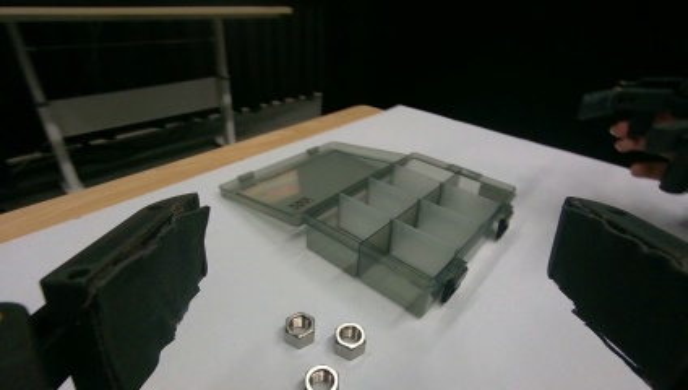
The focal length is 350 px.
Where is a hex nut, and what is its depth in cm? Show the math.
Pixel: (299, 324)
Opposite edges: (299, 312), (299, 348)
Size in the image = 348 − 312 = 36 px
Actual size ≈ 2.4 cm
Distance from the camera = focal length × actual size / size in the image = 350 × 2.4 / 36 = 23.3 cm
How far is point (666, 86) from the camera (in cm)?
35.3
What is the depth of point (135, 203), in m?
0.385
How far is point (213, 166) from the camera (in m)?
0.497
